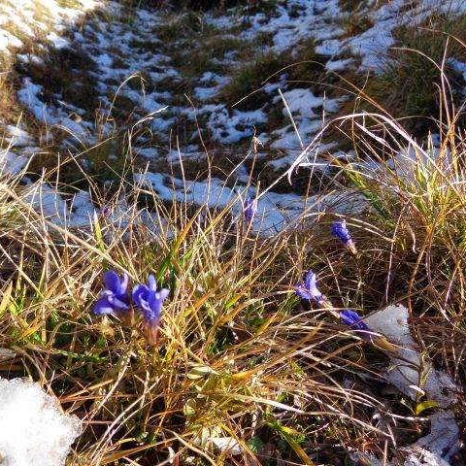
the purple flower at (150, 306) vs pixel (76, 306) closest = the purple flower at (150, 306)
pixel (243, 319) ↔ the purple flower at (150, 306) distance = 13.7 cm
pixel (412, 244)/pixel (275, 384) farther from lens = pixel (412, 244)
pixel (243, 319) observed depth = 46.8 cm
